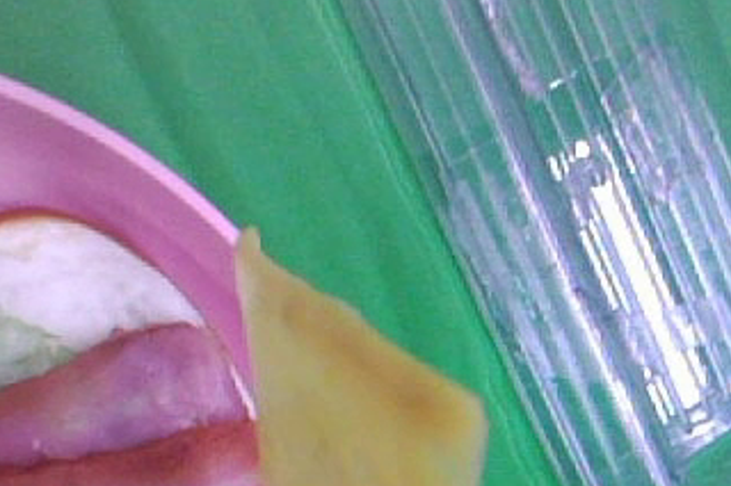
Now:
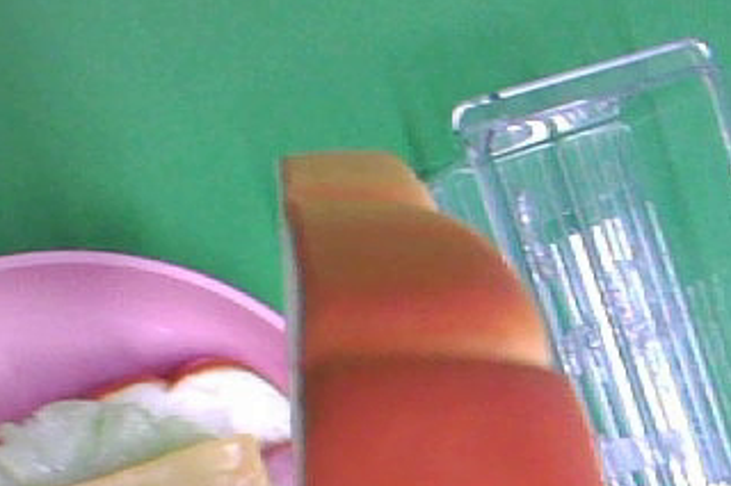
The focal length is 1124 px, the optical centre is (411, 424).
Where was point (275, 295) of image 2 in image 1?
[129, 123]
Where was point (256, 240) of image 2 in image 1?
[92, 42]
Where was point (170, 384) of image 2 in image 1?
out of view
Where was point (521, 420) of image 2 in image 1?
moved
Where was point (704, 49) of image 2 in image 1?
out of view
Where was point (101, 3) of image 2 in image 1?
out of view
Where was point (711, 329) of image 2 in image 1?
out of view
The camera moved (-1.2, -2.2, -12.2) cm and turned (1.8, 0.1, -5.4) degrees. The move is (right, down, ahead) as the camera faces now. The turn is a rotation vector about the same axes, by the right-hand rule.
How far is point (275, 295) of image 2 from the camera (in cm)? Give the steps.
Same point in image 1: (129, 123)
Lens distortion: small
Corrected for the turn = (129, 123) rotated by (-1.8, -0.1, 5.4) degrees = (157, 135)
Shift in y = 135 - 295 = -160 px
Pixels from centre = 135 - 424 = -289 px
Depth = (focal length * move down - pixels from centre * move ahead) / shift = (1124 * (-2.2) - (-289) * (-12.2)) / (-160) = (-2472.8 - 3525.8) / (-160) = -5998.6 / (-160) = 37.5 cm
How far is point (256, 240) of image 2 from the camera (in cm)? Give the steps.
Same point in image 1: (92, 42)
Lens distortion: small
Corrected for the turn = (92, 42) rotated by (-1.8, -0.1, 5.4) degrees = (129, 53)
Shift in y = 53 - 240 = -187 px
Pixels from centre = 53 - 424 = -371 px
Depth = (focal length * move down - pixels from centre * move ahead) / shift = (1124 * (-2.2) - (-371) * (-12.2)) / (-187) = (-2472.8 - 4526.2) / (-187) = -6999 / (-187) = 37.4 cm
